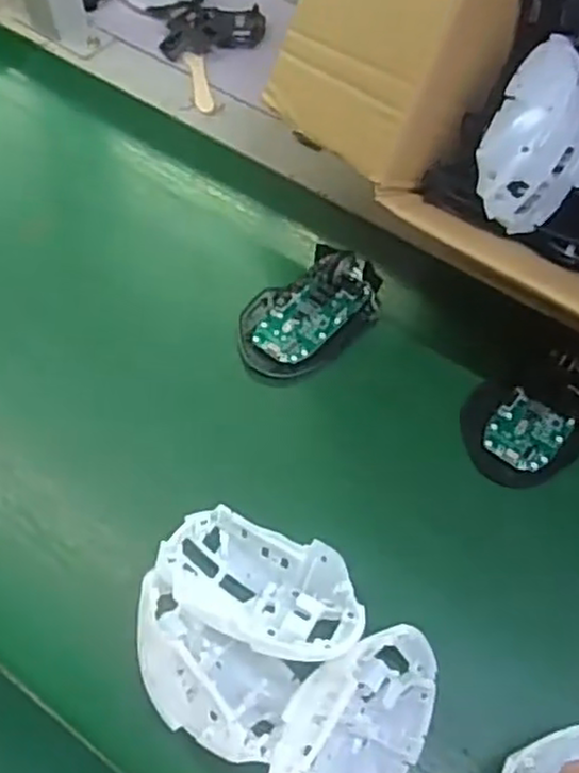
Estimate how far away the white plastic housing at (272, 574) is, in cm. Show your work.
Edges: (158, 548), (365, 624)
Real size ~ 12.6 cm
Size in the image = sqrt((365 - 158)**2 + (624 - 548)**2) = 221 px
Focal length ~ 770 px
Distance = focal length * real size / size in the image = 770 * 12.6 / 221 = 43.9 cm
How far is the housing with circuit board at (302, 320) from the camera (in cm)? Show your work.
Edges: (246, 367), (372, 263)
Real size ~ 11.6 cm
Size in the image = sqrt((372 - 246)**2 + (367 - 263)**2) = 163 px
Distance = focal length * real size / size in the image = 770 * 11.6 / 163 = 54.8 cm
